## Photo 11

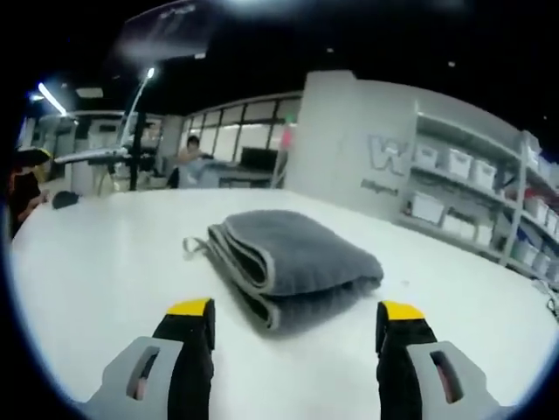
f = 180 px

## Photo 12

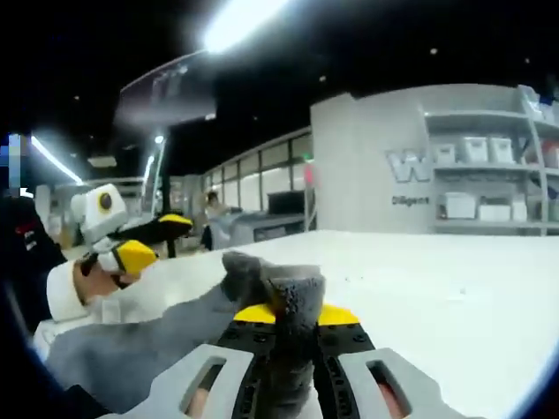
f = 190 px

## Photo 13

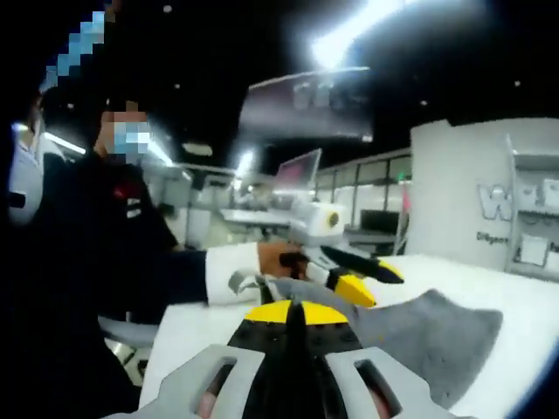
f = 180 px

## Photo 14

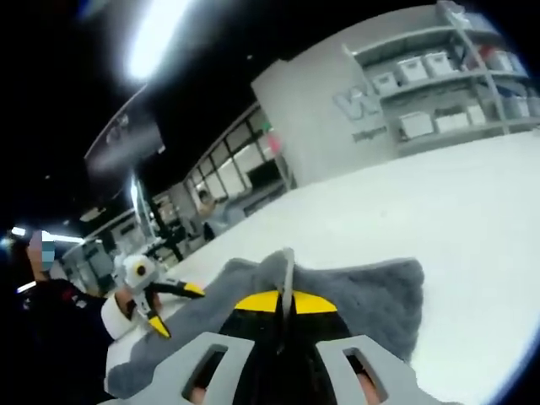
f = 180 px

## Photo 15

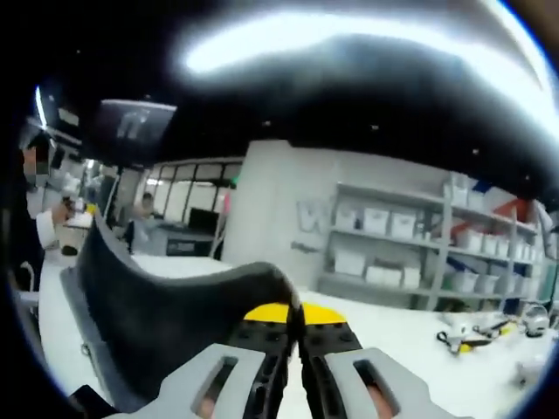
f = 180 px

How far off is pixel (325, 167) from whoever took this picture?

9.5 feet.

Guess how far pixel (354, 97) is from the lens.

5.9 feet.

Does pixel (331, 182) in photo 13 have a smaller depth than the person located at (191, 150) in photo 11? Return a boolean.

False

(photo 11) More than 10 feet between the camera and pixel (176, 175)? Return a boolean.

False

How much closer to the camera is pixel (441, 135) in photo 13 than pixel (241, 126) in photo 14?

6.7 feet.

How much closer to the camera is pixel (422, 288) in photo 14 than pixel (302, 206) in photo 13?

0.5 feet.

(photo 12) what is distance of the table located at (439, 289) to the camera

0.7 feet.

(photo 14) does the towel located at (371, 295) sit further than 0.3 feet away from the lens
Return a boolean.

True

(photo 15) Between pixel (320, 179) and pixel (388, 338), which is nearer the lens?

Pixel (388, 338).

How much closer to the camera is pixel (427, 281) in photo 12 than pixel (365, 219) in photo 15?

5.6 feet.

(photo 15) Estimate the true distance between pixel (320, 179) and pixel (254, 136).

5.0 feet.

